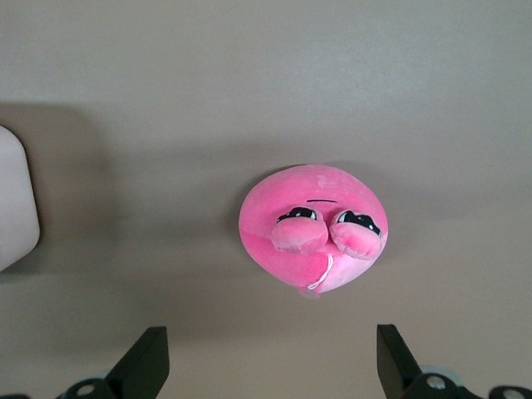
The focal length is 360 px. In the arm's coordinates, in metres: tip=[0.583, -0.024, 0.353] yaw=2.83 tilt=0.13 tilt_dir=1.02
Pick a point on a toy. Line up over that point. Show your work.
Toy: at (312, 225)
Where the gripper would land: (288, 220)
Error right in the picture: about 0.023 m
Error up in the picture: about -0.002 m
Picture right, in the arm's axes = (cos(yaw), sin(yaw)) = (cos(2.83), sin(2.83)) = (-0.952, 0.307)
Picture up, in the arm's axes = (-sin(yaw), cos(yaw)) = (-0.307, -0.952)
Move = error right * picture right + error up * picture up = 0.023 * (-0.952, 0.307) + (-0.002) * (-0.307, -0.952) = (-0.021, 0.009) m
Target = tip + move = (0.583, -0.024) + (-0.021, 0.009) = (0.562, -0.015) m
Distance to move = sqrt((-0.021)^2 + 0.009^2) = 0.023 m
Lined up before the move (within 0.02 m)? 0.023 >= 0.02, so no
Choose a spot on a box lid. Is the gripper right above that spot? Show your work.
Box lid: at (14, 201)
Where the gripper would land: (288, 220)
Error right in the picture: about -0.351 m
Error up in the picture: about -0.003 m
Picture right, in the arm's axes = (cos(yaw), sin(yaw)) = (cos(2.83), sin(2.83)) = (-0.952, 0.307)
Picture up, in the arm's axes = (-sin(yaw), cos(yaw)) = (-0.307, -0.952)
Move = error right * picture right + error up * picture up = -0.351 * (-0.952, 0.307) + (-0.003) * (-0.307, -0.952) = (0.335, -0.105) m
Target = tip + move = (0.583, -0.024) + (0.335, -0.105) = (0.918, -0.129) m
Distance to move = sqrt(0.335^2 + (-0.105)^2) = 0.351 m
Lined up (within 0.02 m)? 0.351 >= 0.02, so no
